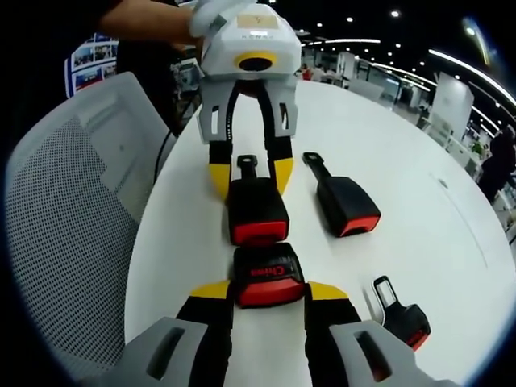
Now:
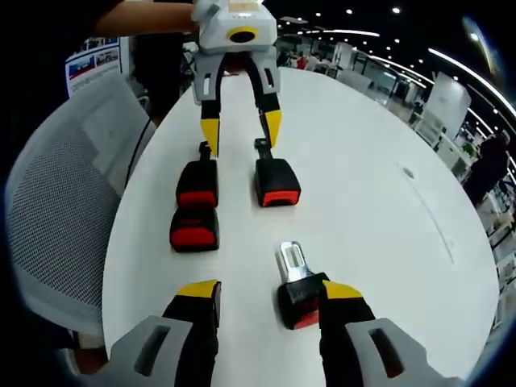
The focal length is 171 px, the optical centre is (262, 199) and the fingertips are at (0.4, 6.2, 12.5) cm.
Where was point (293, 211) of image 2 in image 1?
[369, 239]
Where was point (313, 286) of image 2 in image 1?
[412, 320]
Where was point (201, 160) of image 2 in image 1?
[243, 179]
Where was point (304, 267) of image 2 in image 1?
[396, 302]
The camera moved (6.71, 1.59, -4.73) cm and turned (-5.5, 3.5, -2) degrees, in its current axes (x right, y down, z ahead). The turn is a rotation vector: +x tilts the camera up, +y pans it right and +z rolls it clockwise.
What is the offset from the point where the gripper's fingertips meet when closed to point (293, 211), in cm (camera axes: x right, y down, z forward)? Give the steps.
Match in image 1: (369, 239)
Lens distortion: too large to triangulate
Estimated depth ≈ 21.9 cm
Right of the camera = (x − centre x) × depth ÷ focal length = (293 − 262) × 21.9 ÷ 171 = 4.0 cm
Down from the camera = (y − centre y) × depth ÷ focal length = (211 − 199) × 21.9 ÷ 171 = 1.5 cm
From the fingertips = (right, down, depth) − fingertips = (4.0, 1.5, 21.9) − (0.4, 6.2, 12.5) = (3.6, -4.7, 9.4) cm
Between the fingers? no
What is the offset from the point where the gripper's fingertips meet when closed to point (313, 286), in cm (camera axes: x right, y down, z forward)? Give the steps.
Match in image 1: (412, 320)
Lens distortion: too large to triangulate
Estimated depth ≈ 13.4 cm
Right of the camera ≈ 4.5 cm
Down from the camera ≈ 7.8 cm
From the fingertips = (right, down, depth) − fingertips = (4.5, 7.8, 13.4) − (0.4, 6.2, 12.5) = (4.1, 1.6, 0.9) cm
Between the fingers? maybe
